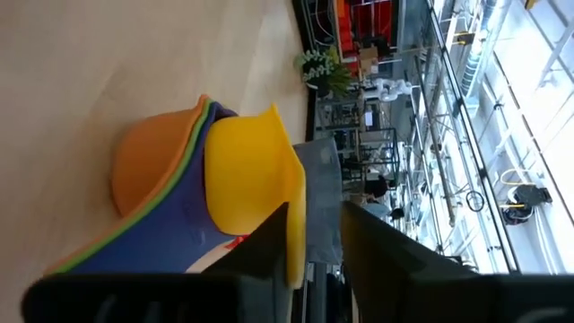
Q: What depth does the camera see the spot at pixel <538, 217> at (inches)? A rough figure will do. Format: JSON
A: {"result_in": 134}
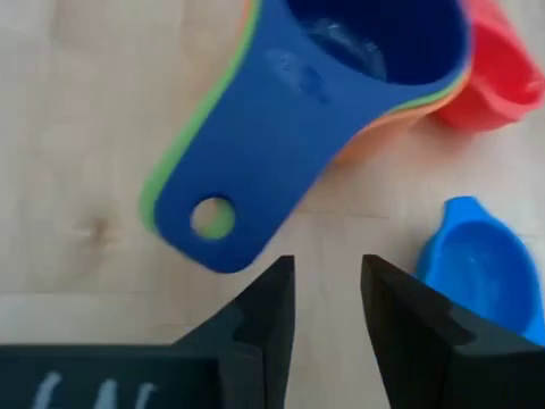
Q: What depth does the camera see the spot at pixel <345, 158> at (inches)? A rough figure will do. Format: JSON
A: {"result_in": 6}
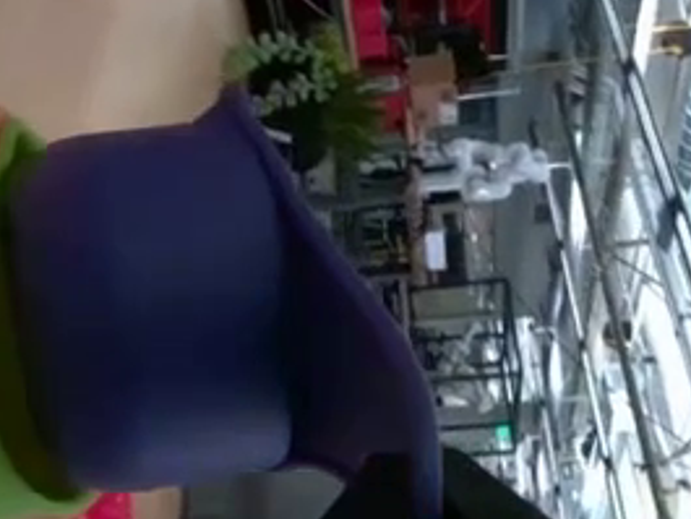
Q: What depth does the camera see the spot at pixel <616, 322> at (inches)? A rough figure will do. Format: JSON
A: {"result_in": 187}
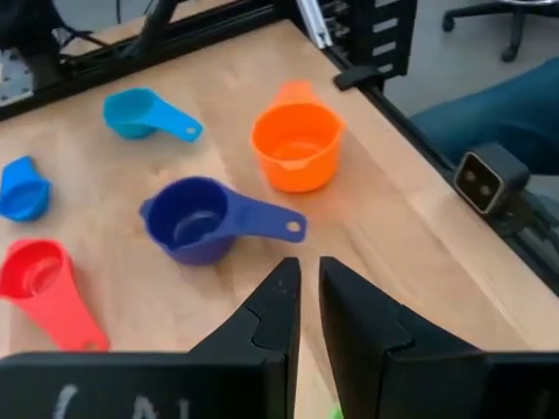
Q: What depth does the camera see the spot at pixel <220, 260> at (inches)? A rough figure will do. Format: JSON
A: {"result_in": 14}
